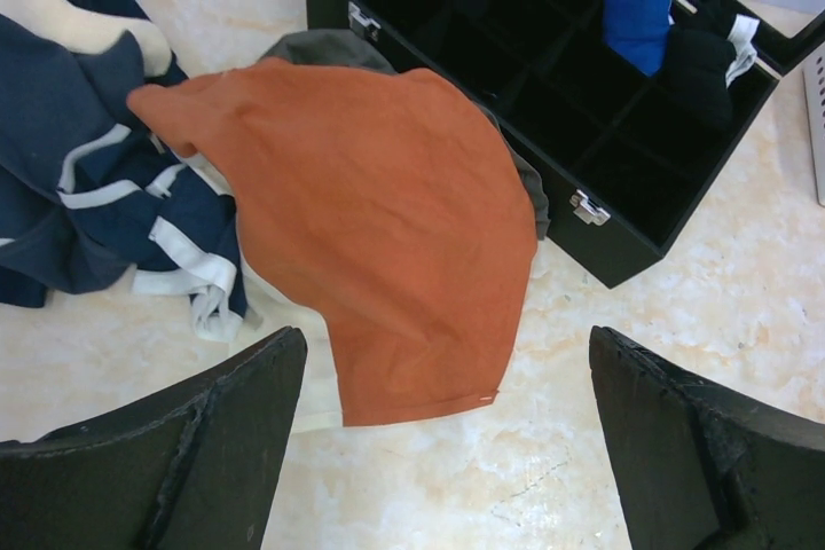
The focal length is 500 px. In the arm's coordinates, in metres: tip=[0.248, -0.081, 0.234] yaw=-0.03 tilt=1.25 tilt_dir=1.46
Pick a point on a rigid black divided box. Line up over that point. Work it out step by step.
Rigid black divided box: pixel (628, 159)
Going straight down, the gripper lands at: (379, 411)
Offset right in the picture ~ 0.192 m
Offset up in the picture ~ 0.201 m
Picture right, in the arm's axes = (cos(yaw), sin(yaw)) = (cos(-0.03), sin(-0.03)) = (1.000, -0.030)
Picture up, in the arm's axes = (-sin(yaw), cos(yaw)) = (0.030, 1.000)
Move = offset right * picture right + offset up * picture up = 0.192 * (1.000, -0.030) + 0.201 * (0.030, 1.000) = (0.198, 0.195) m
Goal = tip + move = (0.248, -0.081) + (0.198, 0.195) = (0.446, 0.114) m
Distance to move = sqrt(0.198**2 + 0.195**2) = 0.278 m
Lined up before moving (within 0.02 m)? 0.278 >= 0.02, so no
